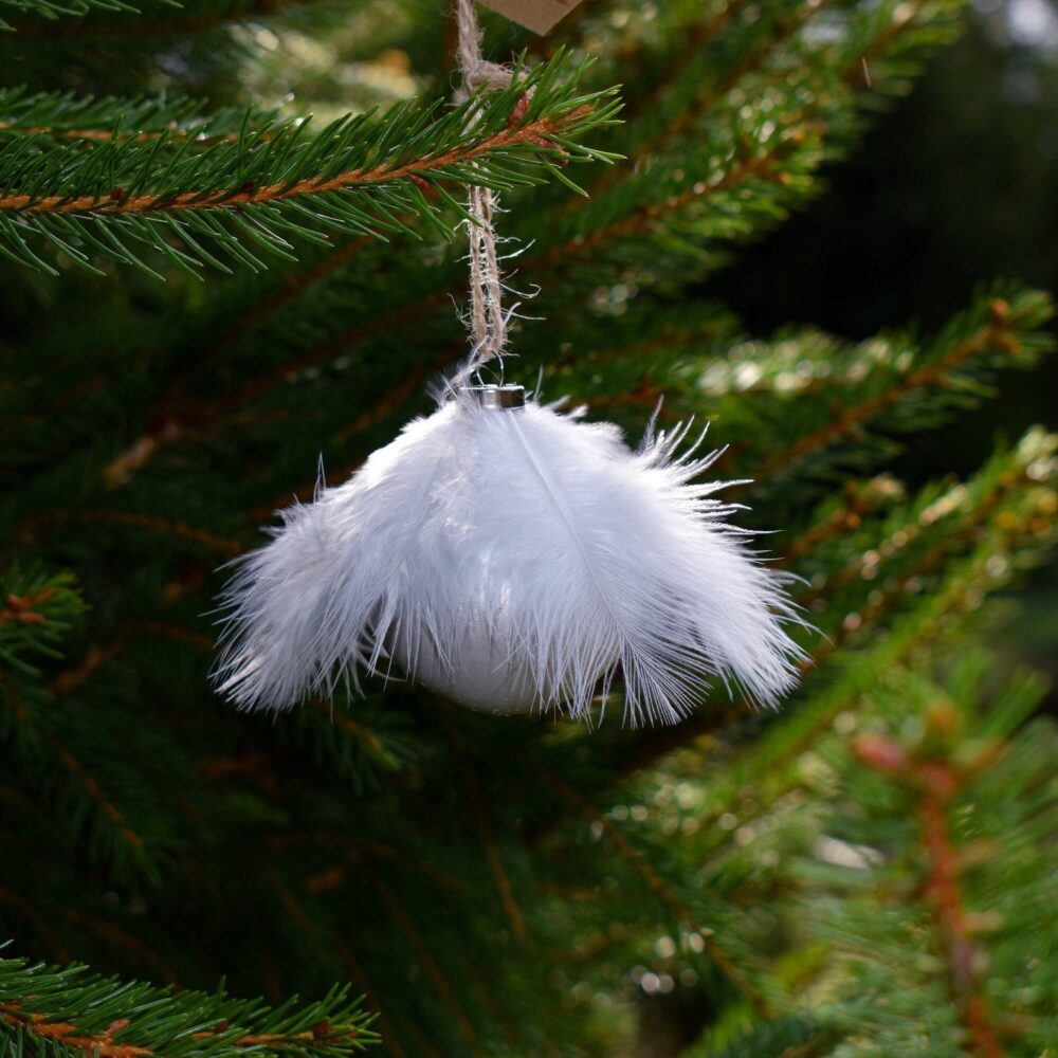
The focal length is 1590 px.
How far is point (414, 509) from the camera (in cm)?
34.8
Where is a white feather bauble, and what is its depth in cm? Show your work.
Position in the image: (512, 572)
Endpoints: (233, 581), (779, 577)
Size in pixels = sqrt((779 - 233)^2 + (581 - 577)^2) = 546 px
True size ≈ 12.0 cm
Depth = focal length * true size / size in pixels = 1590 * 12.0 / 546 = 34.9 cm
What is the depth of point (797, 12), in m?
0.478
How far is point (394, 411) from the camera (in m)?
0.447
